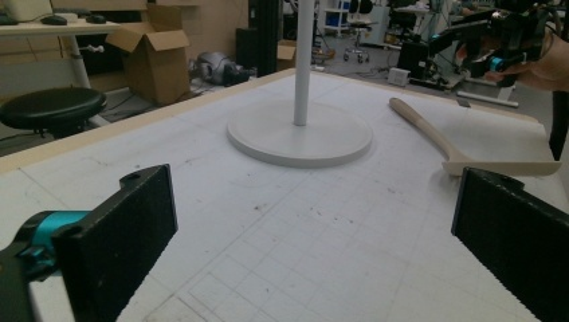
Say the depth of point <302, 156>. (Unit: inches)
13.5
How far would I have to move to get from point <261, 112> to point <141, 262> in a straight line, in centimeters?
39.9
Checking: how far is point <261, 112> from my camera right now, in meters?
0.459
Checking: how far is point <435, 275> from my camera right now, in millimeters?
218
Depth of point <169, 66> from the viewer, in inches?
83.9
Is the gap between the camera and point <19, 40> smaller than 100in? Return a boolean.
True
